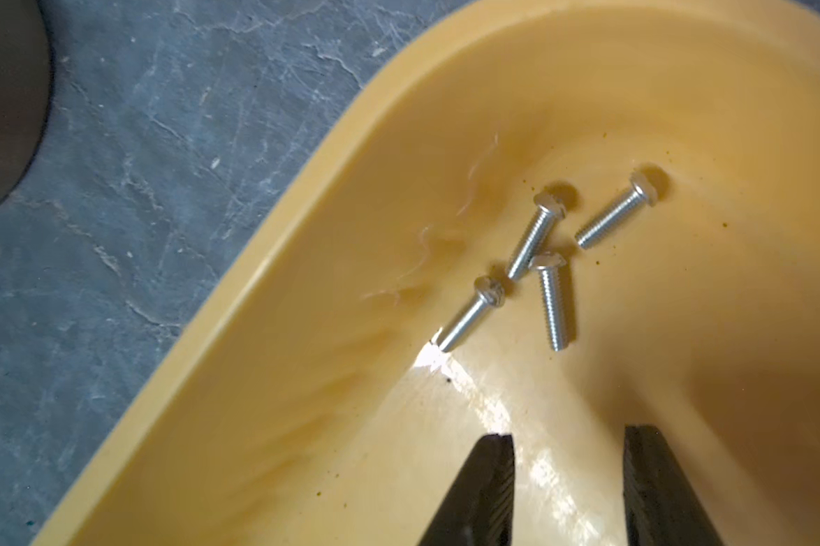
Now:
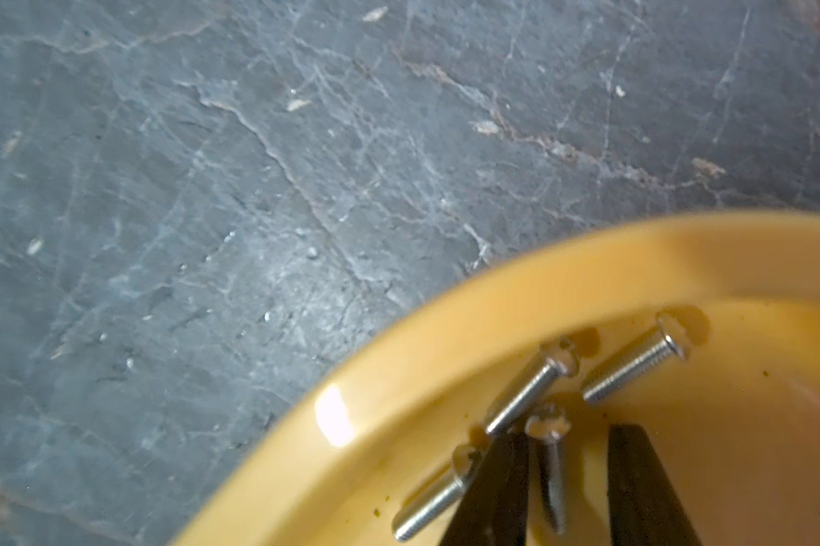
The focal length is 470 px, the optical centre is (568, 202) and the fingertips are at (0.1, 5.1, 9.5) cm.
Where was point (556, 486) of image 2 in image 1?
[554, 304]
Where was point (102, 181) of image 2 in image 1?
[256, 115]
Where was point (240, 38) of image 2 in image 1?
[343, 10]
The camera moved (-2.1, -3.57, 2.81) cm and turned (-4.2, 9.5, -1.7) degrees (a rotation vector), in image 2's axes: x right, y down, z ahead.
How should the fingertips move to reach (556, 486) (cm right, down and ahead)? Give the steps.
Match in image 1: (554, 304)
Lens distortion: small
With the camera's turn undone = (554, 304) rotated by (4.2, -9.5, 1.7) degrees = (473, 268)
Shift in y = 268 - 486 = -218 px
Pixels from centre = 268 - 202 = 66 px
Depth = (focal length · move down - pixels from centre · move ahead) / shift = (470 · (-3.57) - 66 · 2.81) / (-218) = (-1677.9 - 185.46) / (-218) = -1863.36 / (-218) = 8.5 cm
Right of the camera ≈ -0.2 cm
Down from the camera ≈ 4.8 cm
Offset = (right, down, depth) - fingertips = (-0.2, 4.8, 8.5) - (0.1, 5.1, 9.5) = (-0.3, -0.3, -1.0) cm
Would the fingertips close on that exact spot? yes
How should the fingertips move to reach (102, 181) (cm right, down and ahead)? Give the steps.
Match in image 1: (256, 115)
Lens distortion: small
With the camera's turn undone = (256, 115) rotated by (4.2, -9.5, 1.7) degrees = (125, 52)
Shift in y = 52 - 181 = -129 px
Pixels from centre = 52 - 202 = -150 px
Depth = (focal length · move down - pixels from centre · move ahead) / shift = (470 · (-3.57) - (-150) · 2.81) / (-129) = (-1677.9 - (-421.5)) / (-129) = -1256.4 / (-129) = 9.7 cm
Right of the camera = (x - centre x) · depth / focal length = (102 - 568) · 9.7 / 470 = -9.6 cm
Down from the camera = (y - centre y) · depth / focal length = (181 - 202) · 9.7 / 470 = -0.4 cm
Offset = (right, down, depth) - fingertips = (-9.6, -0.4, 9.7) - (0.1, 5.1, 9.5) = (-9.7, -5.5, 0.2) cm
Would the fingertips close on that exact spot? no
